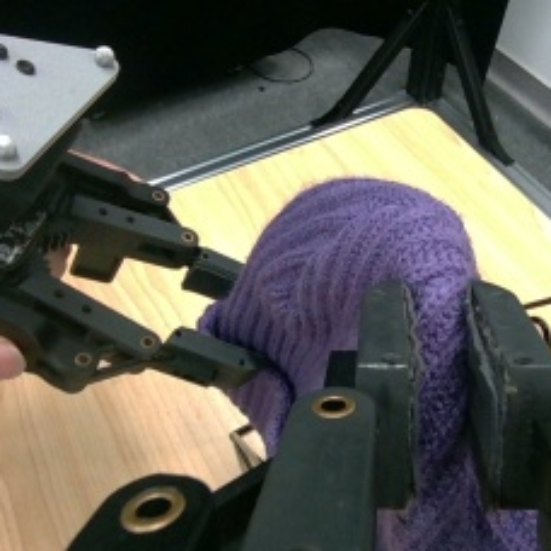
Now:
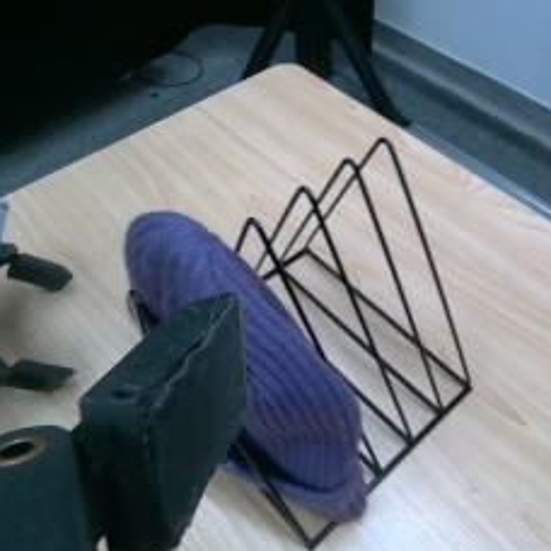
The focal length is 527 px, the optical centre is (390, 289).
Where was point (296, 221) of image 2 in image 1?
hidden
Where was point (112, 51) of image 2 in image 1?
[231, 41]
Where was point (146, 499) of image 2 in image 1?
on the gripper
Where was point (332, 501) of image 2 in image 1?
out of view
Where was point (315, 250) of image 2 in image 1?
hidden
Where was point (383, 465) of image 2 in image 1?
out of view
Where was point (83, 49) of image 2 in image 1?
[205, 35]
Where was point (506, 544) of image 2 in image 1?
out of view
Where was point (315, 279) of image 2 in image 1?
hidden
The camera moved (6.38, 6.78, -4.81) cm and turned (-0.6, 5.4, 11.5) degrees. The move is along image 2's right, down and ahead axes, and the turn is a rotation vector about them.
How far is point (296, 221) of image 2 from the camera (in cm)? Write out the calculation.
Match in image 1: hidden, so can't triangulate
Depth ≈ 49.2 cm
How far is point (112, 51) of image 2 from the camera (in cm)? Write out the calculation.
Match in image 1: (231, 41)
Lens distortion: small
Corrected for the turn = (231, 41) rotated by (0.6, -5.4, -11.5) degrees = (125, 68)
Parallax in y = 68 - 51 = 17 px
Pixels from centre = 68 - 289 = -221 px
Depth = (focal length × move down - pixels from centre × move ahead) / parallax = (527 × 6.78 - (-221) × (-4.81)) / 17 = (3573.06 - 1063.01) / 17 = 2510.05 / 17 = 147.7 cm
